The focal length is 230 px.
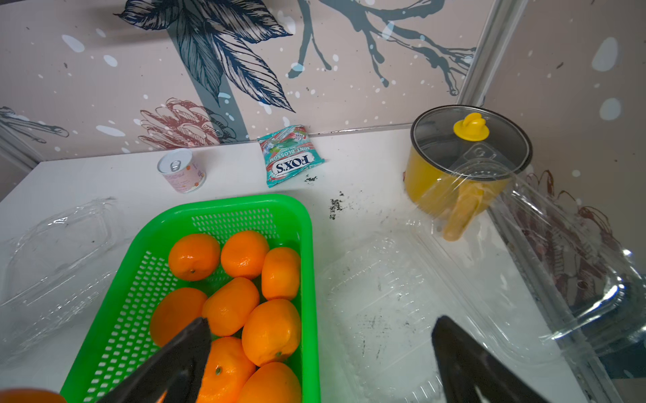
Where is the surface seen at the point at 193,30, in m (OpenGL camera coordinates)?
(-0.260, 0.322, -0.460)

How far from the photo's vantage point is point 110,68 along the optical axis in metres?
0.51

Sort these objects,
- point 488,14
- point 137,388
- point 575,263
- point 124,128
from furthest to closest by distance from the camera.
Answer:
1. point 124,128
2. point 488,14
3. point 575,263
4. point 137,388

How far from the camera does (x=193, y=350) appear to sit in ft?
0.28

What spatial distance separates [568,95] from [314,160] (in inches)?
16.46

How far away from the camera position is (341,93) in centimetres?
56.3

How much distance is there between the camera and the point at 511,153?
1.093 ft

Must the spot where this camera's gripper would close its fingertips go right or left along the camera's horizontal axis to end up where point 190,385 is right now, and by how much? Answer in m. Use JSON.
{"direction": "left", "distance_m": 0.048}

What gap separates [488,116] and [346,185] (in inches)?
10.81

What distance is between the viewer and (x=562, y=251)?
358mm

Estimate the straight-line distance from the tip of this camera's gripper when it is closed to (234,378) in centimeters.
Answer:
24.1

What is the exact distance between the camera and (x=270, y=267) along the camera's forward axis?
31.9 cm

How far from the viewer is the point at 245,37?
1.553 feet

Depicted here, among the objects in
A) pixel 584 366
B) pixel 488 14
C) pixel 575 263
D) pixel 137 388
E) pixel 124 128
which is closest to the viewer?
pixel 137 388

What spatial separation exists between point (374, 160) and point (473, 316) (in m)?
0.33

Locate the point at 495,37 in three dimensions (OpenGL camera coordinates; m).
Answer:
(0.347, 0.300, -0.449)

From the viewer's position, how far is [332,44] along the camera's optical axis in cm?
48.6

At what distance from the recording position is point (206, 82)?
535mm

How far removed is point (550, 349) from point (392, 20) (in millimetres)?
566

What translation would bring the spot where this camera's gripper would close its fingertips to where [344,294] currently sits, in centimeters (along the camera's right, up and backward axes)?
(3.7, -9.1, -26.5)

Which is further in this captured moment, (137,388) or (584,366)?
(584,366)

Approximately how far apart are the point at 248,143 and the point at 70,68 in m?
0.40

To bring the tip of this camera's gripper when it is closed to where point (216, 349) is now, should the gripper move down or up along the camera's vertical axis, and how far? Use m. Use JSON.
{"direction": "down", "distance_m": 0.123}

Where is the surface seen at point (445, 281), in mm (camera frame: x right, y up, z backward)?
(197, -122, -358)

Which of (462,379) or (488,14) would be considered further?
(488,14)

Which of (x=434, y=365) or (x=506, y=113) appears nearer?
(x=434, y=365)

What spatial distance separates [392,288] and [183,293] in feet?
1.03
